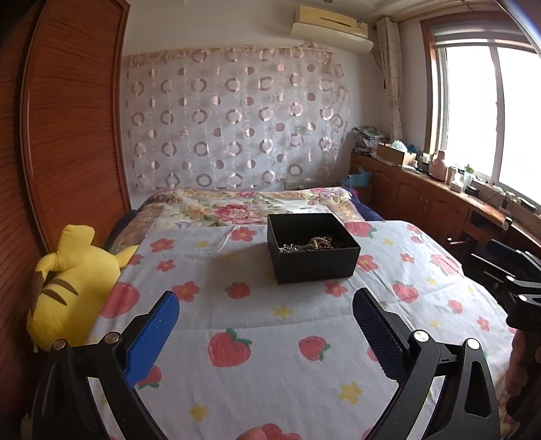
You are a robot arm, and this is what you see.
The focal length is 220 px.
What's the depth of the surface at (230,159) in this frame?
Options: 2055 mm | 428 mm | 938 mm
2055 mm
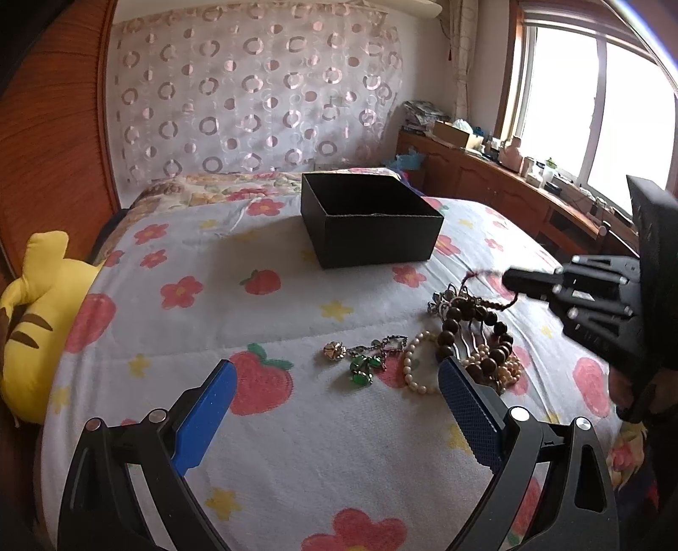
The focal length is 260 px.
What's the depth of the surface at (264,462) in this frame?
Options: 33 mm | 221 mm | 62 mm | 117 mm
117 mm
